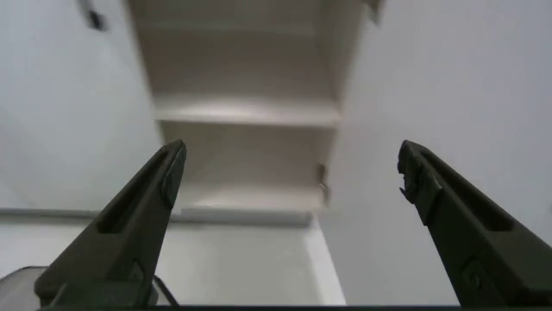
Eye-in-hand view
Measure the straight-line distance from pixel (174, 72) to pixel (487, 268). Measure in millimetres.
686
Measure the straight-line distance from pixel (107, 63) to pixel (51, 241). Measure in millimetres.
612
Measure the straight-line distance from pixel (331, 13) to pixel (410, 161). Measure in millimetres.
566
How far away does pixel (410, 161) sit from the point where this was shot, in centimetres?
11.2
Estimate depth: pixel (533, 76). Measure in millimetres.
198
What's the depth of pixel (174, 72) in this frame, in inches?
25.8
